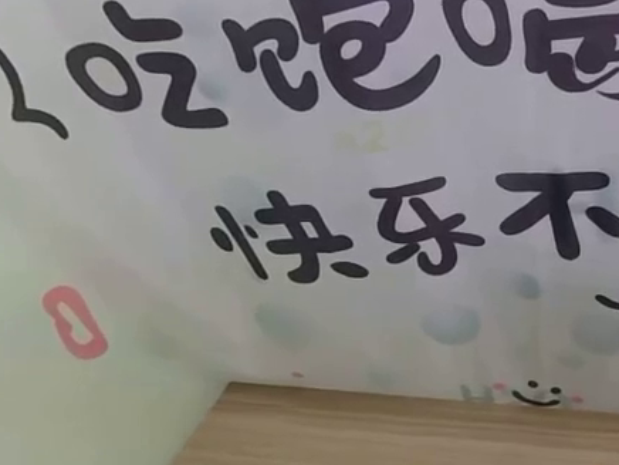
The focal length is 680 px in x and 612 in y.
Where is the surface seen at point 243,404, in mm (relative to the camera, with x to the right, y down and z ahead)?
(-72, 221, 842)

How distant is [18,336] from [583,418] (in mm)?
537

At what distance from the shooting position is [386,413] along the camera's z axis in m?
0.77

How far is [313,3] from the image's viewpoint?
48.1 centimetres

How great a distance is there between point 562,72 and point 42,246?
1.448 ft

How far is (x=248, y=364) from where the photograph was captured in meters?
0.81

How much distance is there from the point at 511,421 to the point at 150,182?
44.6 centimetres

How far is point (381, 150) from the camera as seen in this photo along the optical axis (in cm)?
54.4

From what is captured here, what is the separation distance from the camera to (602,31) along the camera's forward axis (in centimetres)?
42.3

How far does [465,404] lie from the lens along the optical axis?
751mm

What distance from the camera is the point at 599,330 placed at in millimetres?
602

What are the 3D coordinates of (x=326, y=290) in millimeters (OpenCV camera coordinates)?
(17, 63, 687)

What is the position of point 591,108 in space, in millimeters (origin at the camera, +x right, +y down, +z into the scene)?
(199, -100, 460)

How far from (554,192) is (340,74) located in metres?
0.19

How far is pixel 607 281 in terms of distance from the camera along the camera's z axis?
22.10 inches

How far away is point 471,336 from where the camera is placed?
2.223ft
